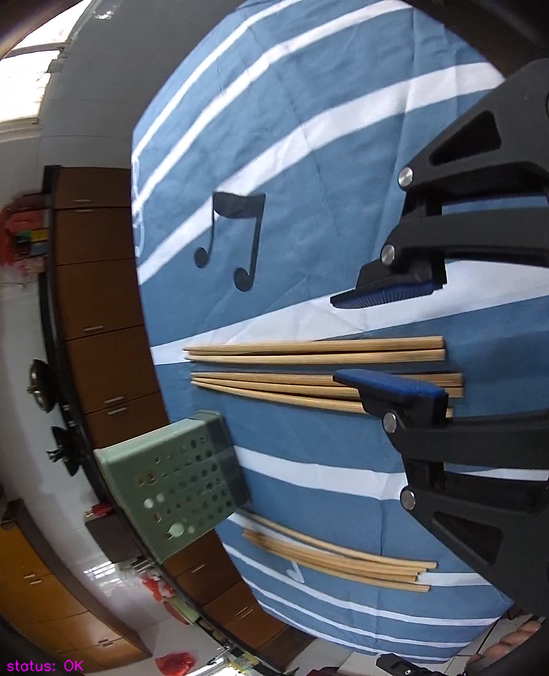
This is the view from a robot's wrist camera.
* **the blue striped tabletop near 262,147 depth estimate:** 17.7 centimeters.
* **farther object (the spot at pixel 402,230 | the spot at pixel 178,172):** The spot at pixel 178,172.
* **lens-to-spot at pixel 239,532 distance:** 33.4 centimeters.
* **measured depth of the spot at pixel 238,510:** 31.4 centimeters.
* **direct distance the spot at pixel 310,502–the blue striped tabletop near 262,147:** 32.6 centimeters.
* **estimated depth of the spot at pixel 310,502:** 21.6 centimeters.
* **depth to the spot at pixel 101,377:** 111.4 centimeters.
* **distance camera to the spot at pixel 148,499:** 19.3 centimeters.
